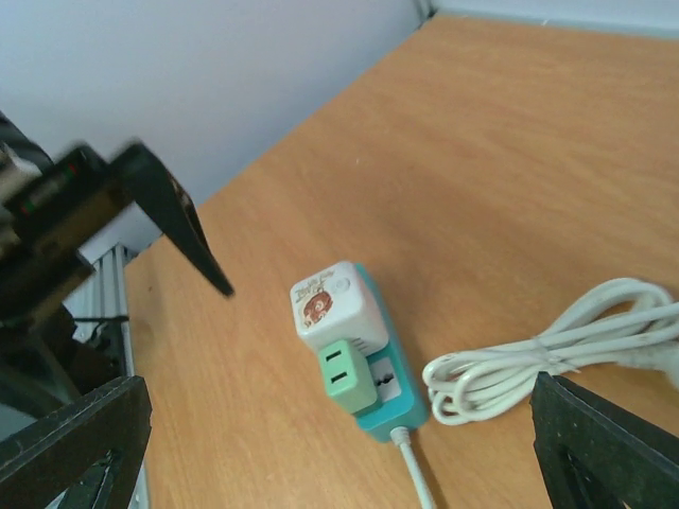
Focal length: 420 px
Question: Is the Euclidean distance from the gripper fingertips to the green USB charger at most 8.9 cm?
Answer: No

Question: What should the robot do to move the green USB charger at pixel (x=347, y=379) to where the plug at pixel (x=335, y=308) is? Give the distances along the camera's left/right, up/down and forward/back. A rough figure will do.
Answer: 1 cm to the left, then 5 cm up, then 2 cm forward

